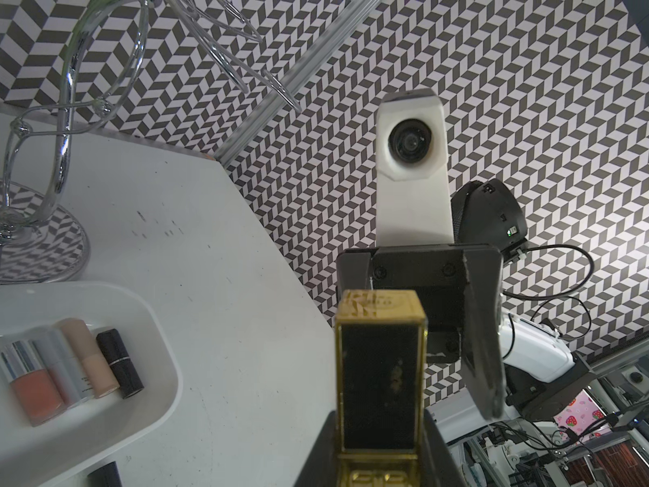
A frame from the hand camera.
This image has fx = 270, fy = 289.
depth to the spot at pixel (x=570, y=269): 57.4 centimeters
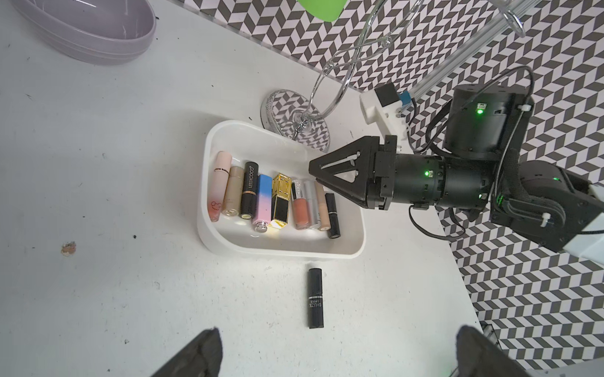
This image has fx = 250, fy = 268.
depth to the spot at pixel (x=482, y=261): 66.8 centimeters
